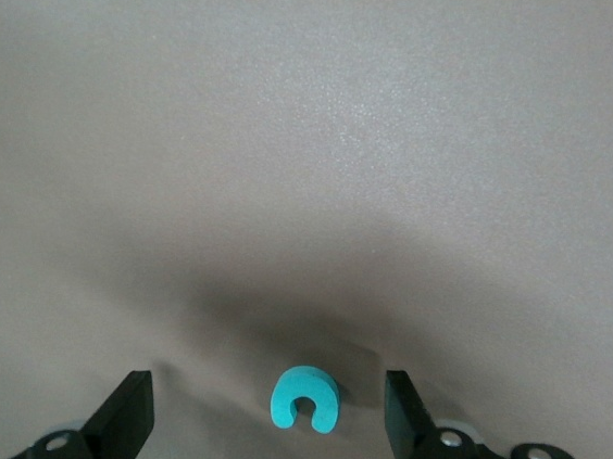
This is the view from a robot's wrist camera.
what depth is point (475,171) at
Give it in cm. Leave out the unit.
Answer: 14.6
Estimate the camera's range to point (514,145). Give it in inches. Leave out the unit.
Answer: 5.7
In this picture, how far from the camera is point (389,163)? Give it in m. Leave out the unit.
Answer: 0.149
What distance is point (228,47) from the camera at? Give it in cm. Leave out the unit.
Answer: 15.1
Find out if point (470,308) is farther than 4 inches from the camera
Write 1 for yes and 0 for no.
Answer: 1
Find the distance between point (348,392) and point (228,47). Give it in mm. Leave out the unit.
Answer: 134
